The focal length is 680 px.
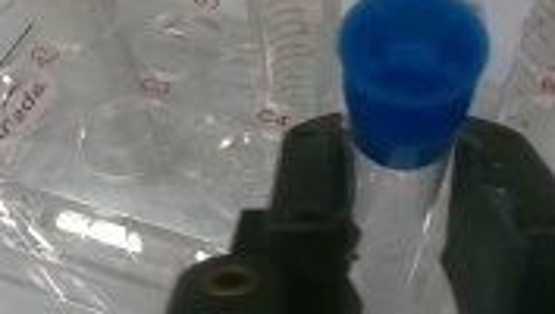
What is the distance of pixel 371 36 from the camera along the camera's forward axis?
0.243 feet

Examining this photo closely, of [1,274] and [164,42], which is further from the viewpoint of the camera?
[1,274]

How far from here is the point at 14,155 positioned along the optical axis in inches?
5.04

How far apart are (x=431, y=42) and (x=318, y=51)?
1.76 inches

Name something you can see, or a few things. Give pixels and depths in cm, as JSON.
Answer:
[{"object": "blue-capped tube", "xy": [406, 130], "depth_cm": 7.7}]

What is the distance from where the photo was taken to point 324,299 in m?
0.076

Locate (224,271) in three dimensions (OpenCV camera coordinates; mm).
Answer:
(-5, 12, 72)

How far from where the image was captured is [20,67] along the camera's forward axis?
138 mm

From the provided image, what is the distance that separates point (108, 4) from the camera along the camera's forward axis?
0.138 meters

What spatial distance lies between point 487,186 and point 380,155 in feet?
0.045

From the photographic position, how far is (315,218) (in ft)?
0.249

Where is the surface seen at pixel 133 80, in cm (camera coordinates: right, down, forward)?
(-2.7, -1.5, 13.4)

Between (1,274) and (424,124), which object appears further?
(1,274)

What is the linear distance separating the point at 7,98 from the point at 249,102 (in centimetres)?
4.6

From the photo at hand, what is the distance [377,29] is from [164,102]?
0.213 ft

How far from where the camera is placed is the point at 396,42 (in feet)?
0.243

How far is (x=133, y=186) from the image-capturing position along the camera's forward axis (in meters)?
0.125

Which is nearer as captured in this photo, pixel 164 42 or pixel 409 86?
pixel 409 86
